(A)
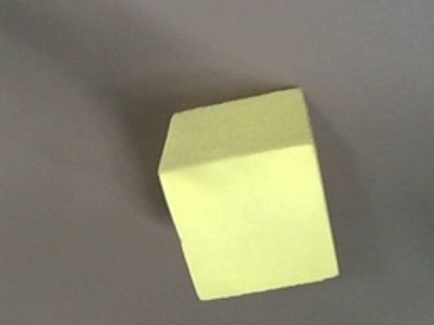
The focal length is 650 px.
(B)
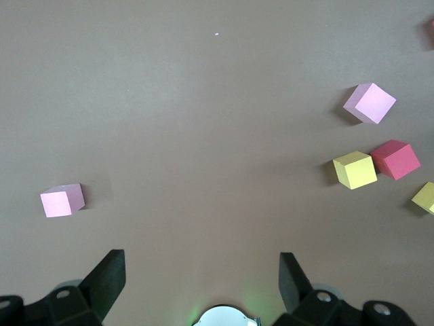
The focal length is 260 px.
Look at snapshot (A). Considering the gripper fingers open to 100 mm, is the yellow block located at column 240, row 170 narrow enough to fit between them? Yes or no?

Yes.

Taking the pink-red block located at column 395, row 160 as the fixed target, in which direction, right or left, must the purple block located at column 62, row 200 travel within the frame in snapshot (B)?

right

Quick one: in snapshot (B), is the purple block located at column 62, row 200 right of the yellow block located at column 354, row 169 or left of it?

left

